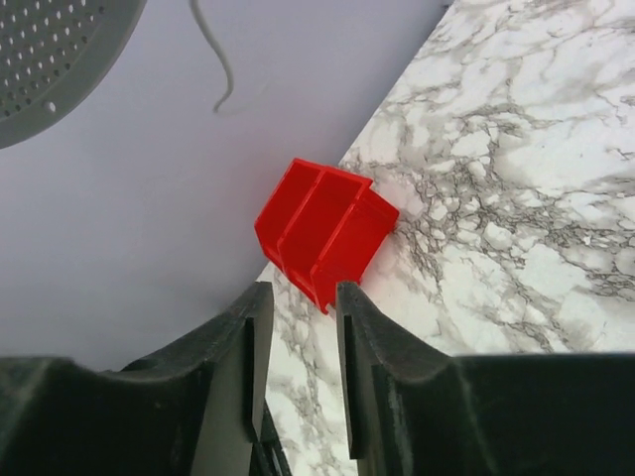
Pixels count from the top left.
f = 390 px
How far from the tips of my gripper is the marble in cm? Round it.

Approximately 40 cm.

